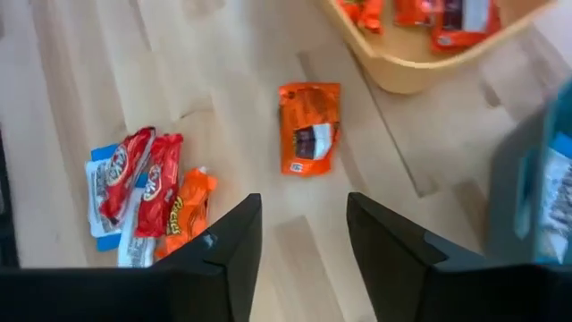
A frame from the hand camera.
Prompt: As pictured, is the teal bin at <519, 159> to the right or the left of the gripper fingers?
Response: right

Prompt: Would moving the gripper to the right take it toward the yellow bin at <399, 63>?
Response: yes

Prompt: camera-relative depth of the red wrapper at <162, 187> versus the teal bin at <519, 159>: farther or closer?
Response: farther

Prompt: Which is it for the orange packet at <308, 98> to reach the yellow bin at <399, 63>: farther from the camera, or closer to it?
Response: closer

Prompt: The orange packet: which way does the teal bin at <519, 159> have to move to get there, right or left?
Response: left

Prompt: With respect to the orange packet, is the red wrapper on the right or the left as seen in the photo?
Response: left

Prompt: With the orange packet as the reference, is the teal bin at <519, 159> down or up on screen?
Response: down

